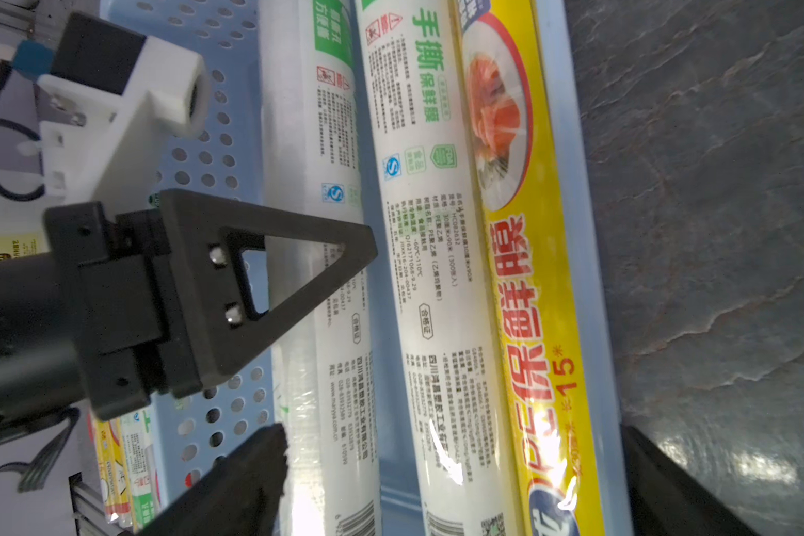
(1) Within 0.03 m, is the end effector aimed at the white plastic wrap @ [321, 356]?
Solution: No.
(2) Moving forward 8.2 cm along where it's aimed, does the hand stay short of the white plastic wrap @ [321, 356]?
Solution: No.
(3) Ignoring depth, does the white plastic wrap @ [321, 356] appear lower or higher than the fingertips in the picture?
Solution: Higher.
